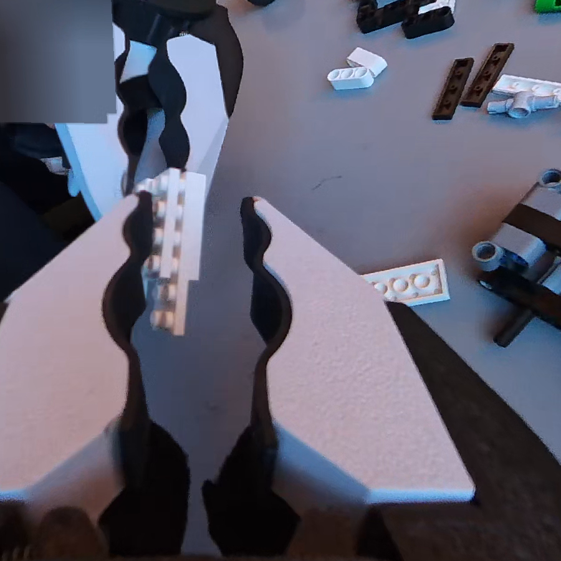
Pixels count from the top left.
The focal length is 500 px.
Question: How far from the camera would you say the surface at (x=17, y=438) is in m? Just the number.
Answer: 0.066

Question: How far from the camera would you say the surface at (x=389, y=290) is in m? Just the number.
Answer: 0.209

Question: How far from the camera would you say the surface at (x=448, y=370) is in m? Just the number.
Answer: 0.086

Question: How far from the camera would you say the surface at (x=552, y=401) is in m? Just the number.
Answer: 0.173

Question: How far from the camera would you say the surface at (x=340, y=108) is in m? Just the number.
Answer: 0.267

